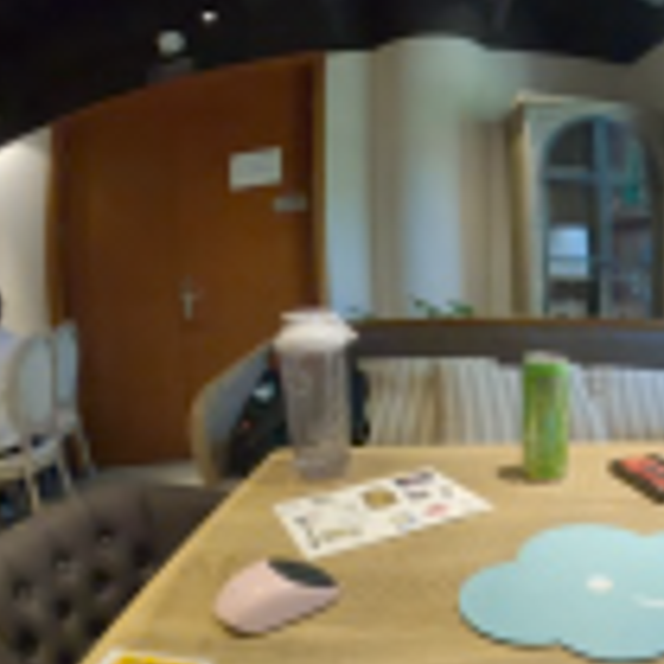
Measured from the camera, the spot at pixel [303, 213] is 10.9 feet away.
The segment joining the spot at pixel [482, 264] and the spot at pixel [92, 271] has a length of 8.1 feet.
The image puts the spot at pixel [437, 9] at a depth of 9.1 feet.
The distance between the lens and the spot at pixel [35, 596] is 2.2 feet.
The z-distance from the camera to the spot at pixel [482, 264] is 10.1 feet.
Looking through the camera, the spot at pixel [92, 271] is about 11.4 feet away.
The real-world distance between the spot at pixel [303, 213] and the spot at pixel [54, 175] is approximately 5.8 feet.
